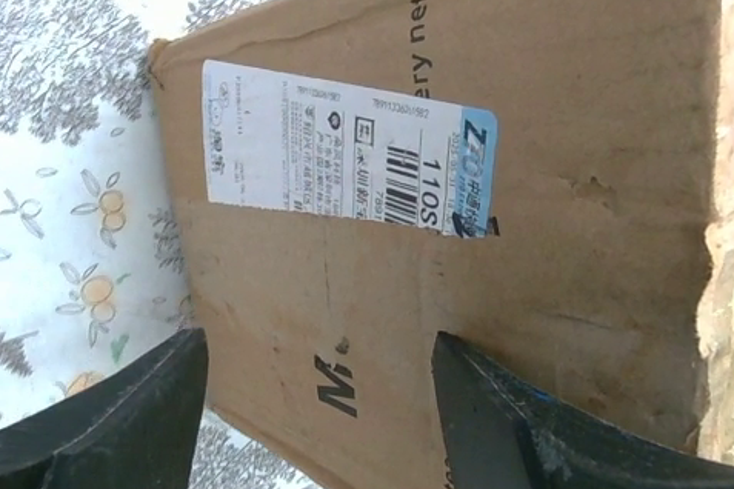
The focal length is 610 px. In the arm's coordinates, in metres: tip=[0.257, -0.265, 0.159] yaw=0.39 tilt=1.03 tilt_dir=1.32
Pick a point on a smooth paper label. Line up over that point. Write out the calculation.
Smooth paper label: pixel (302, 145)
Going straight down, the gripper lands at: (91, 290)
Error right in the picture ≈ 0.019 m
Error up in the picture ≈ 0.053 m
Picture right, in the arm's axes = (cos(yaw), sin(yaw)) = (cos(0.39), sin(0.39)) = (0.925, 0.380)
Picture up, in the arm's axes = (-sin(yaw), cos(yaw)) = (-0.380, 0.925)
Move = error right × picture right + error up × picture up = 0.019 × (0.925, 0.380) + 0.053 × (-0.380, 0.925) = (-0.003, 0.056) m
Target = tip + move = (0.257, -0.265) + (-0.003, 0.056) = (0.254, -0.209) m
Length of the move = √((-0.003)² + 0.056²) = 0.056 m
Lined up already (within 0.02 m)? 0.056 ≥ 0.02, so no
